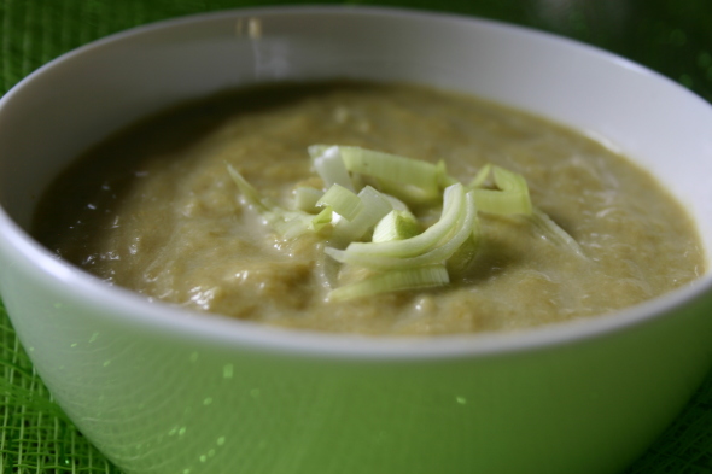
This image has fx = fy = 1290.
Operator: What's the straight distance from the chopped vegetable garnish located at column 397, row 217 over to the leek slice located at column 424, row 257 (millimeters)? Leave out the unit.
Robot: 10
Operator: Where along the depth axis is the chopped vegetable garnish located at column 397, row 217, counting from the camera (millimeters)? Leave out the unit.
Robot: 224
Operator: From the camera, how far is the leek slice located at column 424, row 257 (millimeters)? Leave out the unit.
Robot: 217
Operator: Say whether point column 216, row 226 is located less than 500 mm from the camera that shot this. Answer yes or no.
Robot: Yes
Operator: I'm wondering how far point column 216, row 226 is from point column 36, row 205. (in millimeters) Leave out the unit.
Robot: 34
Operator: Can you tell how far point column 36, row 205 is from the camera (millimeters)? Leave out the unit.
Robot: 239
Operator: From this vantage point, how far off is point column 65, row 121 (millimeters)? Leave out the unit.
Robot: 257
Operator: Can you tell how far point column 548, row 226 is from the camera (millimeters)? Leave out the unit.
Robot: 238
